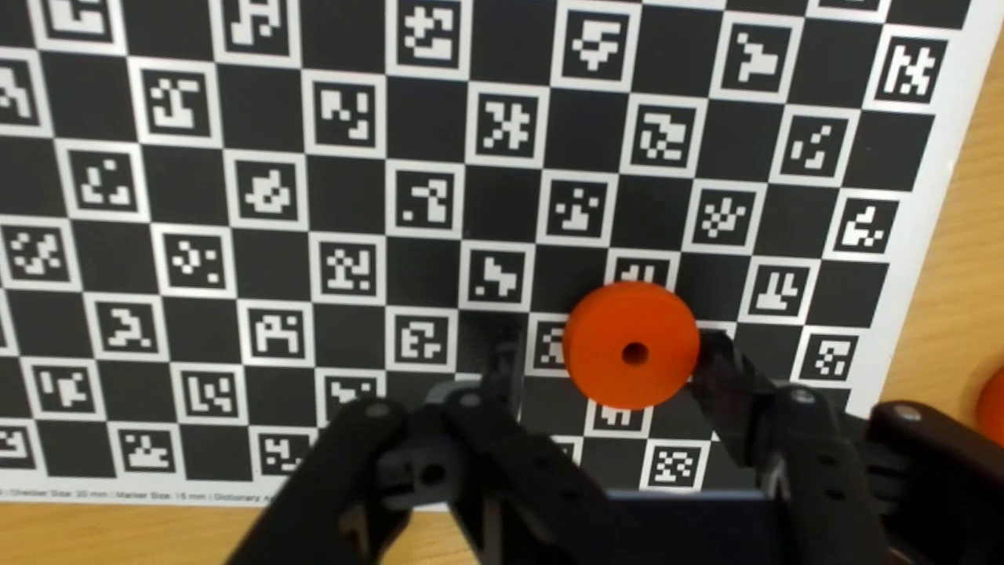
Do you know how wide the orange disc is? Answer: approximately 3.7 centimetres
What's the range from the camera to the ChArUco board? Answer: approximately 15.2 centimetres
